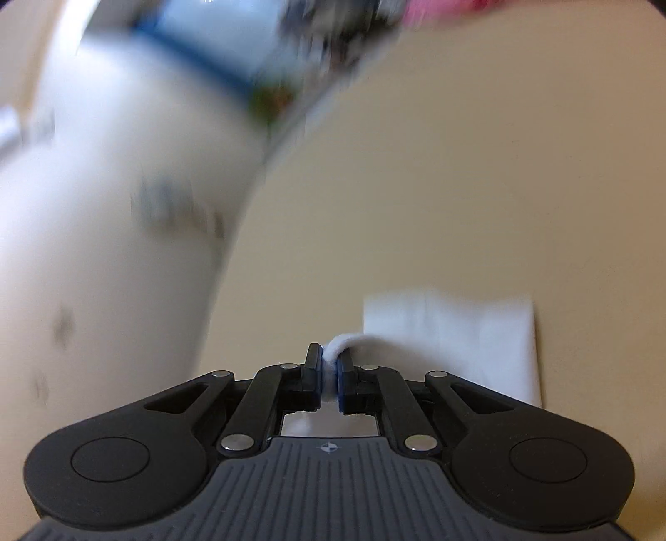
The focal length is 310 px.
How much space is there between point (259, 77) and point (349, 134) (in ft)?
6.332

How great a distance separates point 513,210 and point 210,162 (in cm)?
215.1

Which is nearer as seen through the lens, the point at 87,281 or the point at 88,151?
the point at 87,281

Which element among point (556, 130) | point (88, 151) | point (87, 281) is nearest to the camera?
point (556, 130)

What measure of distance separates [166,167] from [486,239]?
7.522 feet

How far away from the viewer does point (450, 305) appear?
0.270 m

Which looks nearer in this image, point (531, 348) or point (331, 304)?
point (531, 348)

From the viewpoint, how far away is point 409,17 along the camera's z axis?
1.048m

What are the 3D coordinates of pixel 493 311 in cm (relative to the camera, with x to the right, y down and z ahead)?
(13.0, 2.5, 23.0)

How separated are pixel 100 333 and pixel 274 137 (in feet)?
5.420

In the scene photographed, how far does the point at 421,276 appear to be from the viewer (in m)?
0.324

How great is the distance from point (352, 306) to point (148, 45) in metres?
2.845

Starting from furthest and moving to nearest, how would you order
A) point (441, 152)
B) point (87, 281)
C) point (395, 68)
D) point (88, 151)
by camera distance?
1. point (88, 151)
2. point (87, 281)
3. point (395, 68)
4. point (441, 152)

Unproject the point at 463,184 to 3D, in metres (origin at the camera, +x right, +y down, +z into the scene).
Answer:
(0.152, -0.115, 0.335)

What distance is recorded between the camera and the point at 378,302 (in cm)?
35.9

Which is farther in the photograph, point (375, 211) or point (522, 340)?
point (375, 211)

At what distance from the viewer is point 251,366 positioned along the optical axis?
53.8 cm

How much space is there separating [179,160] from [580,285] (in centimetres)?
233.4

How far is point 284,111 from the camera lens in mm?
1855

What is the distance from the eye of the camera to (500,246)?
10.13 inches

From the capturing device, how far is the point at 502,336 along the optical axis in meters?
0.211

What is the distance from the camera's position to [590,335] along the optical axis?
15.7 cm

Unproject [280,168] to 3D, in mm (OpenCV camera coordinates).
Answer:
(-215, -453, 1182)
